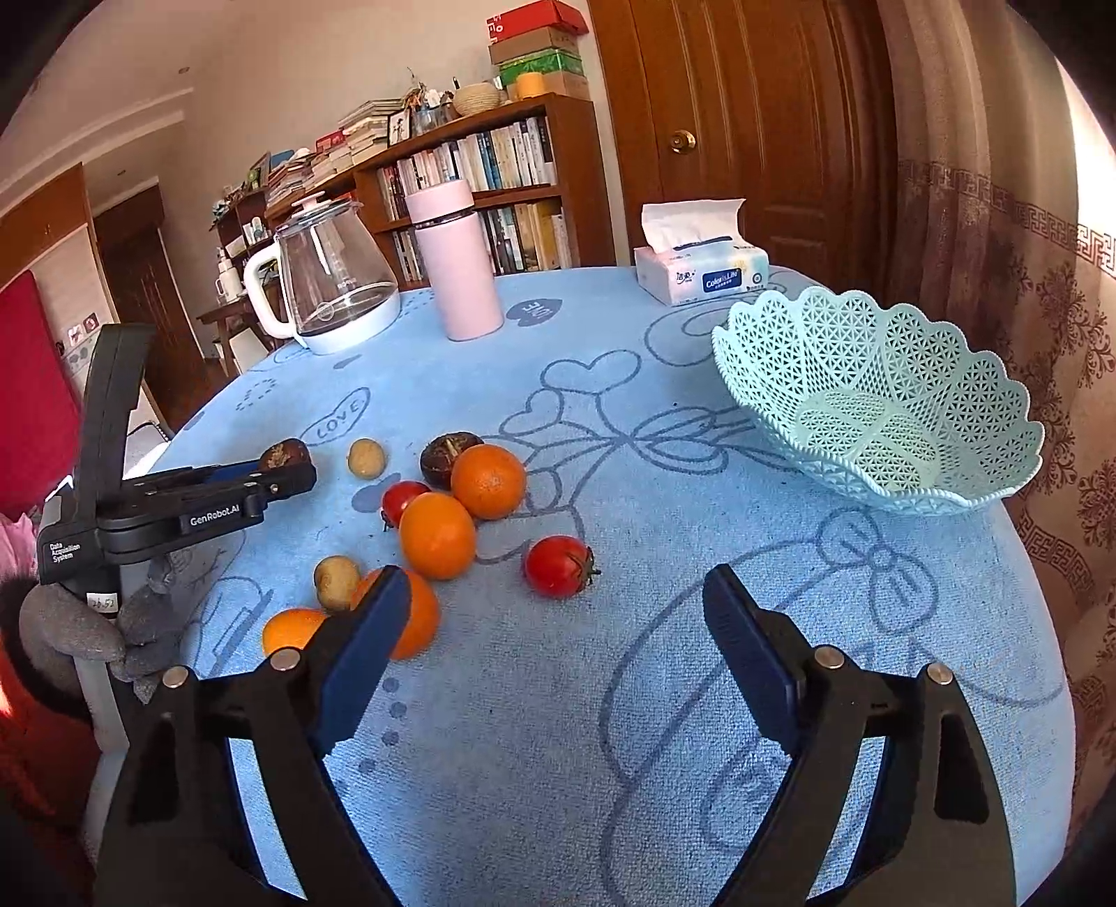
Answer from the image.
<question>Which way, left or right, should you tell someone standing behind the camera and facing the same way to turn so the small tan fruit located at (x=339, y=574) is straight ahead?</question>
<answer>Left</answer>
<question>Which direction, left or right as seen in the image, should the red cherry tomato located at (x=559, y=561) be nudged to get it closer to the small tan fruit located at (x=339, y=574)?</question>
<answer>Left</answer>
